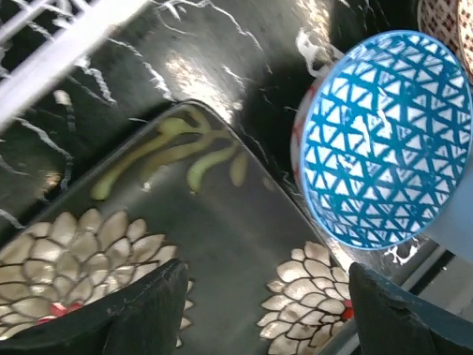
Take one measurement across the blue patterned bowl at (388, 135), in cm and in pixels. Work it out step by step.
Physical span: about 11.6 cm
Edges: (348, 245), (425, 34)
Span in the image = sqrt((425 - 348)^2 + (245 - 34)^2) = 225 px
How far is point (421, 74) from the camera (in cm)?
21.1
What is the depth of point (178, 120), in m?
0.180
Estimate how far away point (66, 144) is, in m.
0.186
